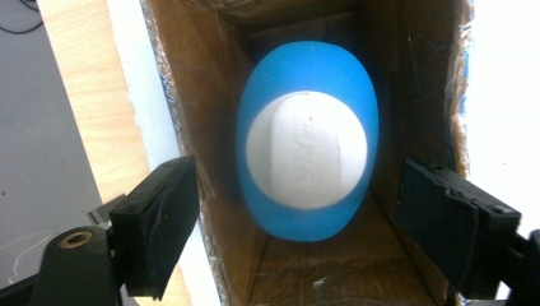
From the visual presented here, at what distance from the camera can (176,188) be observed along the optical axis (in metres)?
0.076

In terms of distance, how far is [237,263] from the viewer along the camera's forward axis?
0.443 ft

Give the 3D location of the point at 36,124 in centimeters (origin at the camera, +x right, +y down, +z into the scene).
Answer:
(-78.2, -9.5, 91.9)

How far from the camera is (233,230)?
0.136 metres

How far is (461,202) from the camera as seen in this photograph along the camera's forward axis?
66mm

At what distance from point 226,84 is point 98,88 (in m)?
0.200

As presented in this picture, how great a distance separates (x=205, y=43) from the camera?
0.434ft

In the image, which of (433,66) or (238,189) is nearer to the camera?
(433,66)

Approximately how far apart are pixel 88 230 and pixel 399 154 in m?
0.140

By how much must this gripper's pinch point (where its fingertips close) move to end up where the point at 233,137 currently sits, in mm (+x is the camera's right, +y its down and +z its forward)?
(-30, -15, 40)

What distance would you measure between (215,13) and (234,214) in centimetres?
11.1

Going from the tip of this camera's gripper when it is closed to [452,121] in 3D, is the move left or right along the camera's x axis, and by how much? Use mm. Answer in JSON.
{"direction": "right", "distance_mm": 52}

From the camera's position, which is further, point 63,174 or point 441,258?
point 63,174

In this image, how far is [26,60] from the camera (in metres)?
0.874

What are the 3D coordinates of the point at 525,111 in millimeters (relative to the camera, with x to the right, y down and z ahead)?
(223, -36, 238)

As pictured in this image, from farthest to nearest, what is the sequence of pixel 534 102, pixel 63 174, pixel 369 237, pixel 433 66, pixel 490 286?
pixel 63 174
pixel 534 102
pixel 369 237
pixel 433 66
pixel 490 286

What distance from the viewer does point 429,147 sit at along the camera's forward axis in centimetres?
11.2

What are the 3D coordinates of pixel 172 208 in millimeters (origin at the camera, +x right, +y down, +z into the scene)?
(-26, 15, 74)

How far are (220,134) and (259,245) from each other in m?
0.078

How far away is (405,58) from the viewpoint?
127mm

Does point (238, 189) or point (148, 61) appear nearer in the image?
point (238, 189)

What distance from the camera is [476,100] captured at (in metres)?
0.240

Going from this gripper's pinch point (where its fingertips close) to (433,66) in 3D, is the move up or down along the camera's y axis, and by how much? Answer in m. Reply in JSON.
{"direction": "up", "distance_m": 0.038}

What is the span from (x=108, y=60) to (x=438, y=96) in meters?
0.290

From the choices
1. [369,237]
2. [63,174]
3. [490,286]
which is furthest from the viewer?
[63,174]

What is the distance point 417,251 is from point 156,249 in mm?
133

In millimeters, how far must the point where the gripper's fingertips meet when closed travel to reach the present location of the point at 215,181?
37
